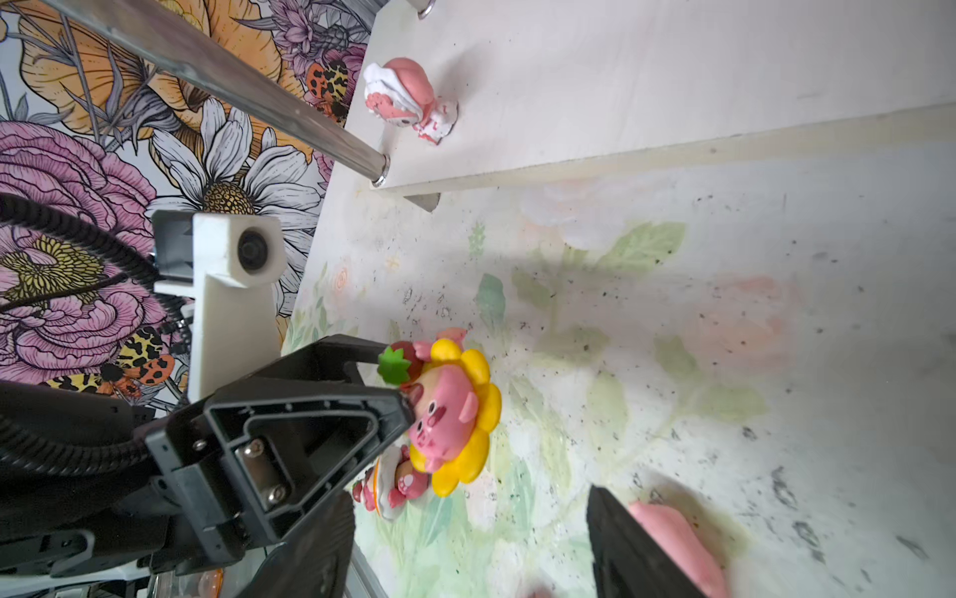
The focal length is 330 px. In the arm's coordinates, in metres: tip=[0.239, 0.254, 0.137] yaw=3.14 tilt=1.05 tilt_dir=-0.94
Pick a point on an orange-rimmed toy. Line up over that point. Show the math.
Orange-rimmed toy: pixel (394, 484)
Going straight down, the gripper lands at: (633, 470)
Offset right in the image ~ -0.175 m
Offset up in the image ~ -0.018 m
Image right, in the arm's axes = (cos(yaw), sin(yaw)) = (cos(3.14), sin(3.14)) = (-1.000, 0.002)
Image up, in the arm's axes = (-sin(yaw), cos(yaw)) = (-0.002, -1.000)
Move = offset right * image right + offset up * image up = -0.175 * (-1.000, 0.002) + (-0.018) * (-0.002, -1.000) = (0.175, 0.018) m
New position = tip + move = (0.239, 0.254) + (0.175, 0.018) = (0.414, 0.272) m
Distance to move = sqrt(0.175**2 + 0.018**2) = 0.176 m
Already lined up (within 0.02 m)? 0.176 >= 0.02, so no
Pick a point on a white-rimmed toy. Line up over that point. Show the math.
White-rimmed toy: pixel (409, 101)
Going straight down, the gripper lands at: (633, 470)
Offset right in the image ~ -0.071 m
Offset up in the image ~ 0.211 m
Image right, in the arm's axes = (cos(yaw), sin(yaw)) = (cos(3.14), sin(3.14)) = (-1.000, 0.002)
Image up, in the arm's axes = (-sin(yaw), cos(yaw)) = (-0.002, -1.000)
Move = offset right * image right + offset up * image up = -0.071 * (-1.000, 0.002) + 0.211 * (-0.002, -1.000) = (0.071, -0.211) m
New position = tip + move = (0.239, 0.254) + (0.071, -0.211) = (0.310, 0.043) m
Distance to move = sqrt(0.071**2 + (-0.211)**2) = 0.223 m
Already lined up (within 0.02 m)? 0.223 >= 0.02, so no
